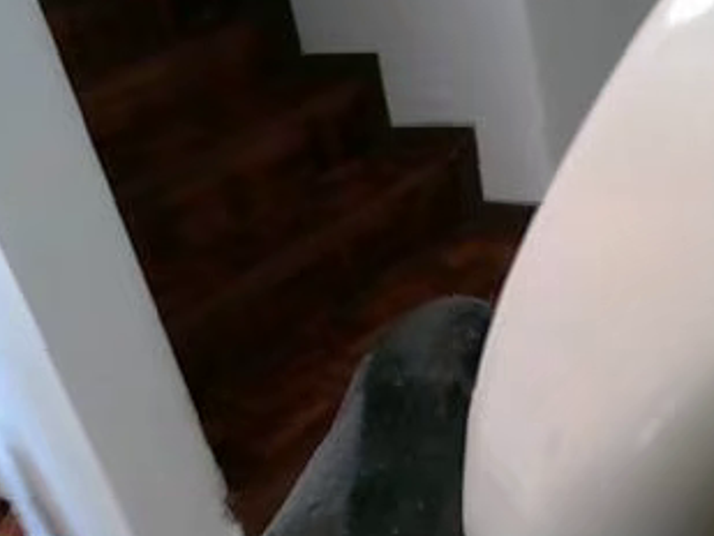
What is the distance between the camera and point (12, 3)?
101.1 cm

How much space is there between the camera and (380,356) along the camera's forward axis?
7.8cm

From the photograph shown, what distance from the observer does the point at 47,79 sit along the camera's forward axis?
3.402 ft

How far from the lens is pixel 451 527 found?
60 mm
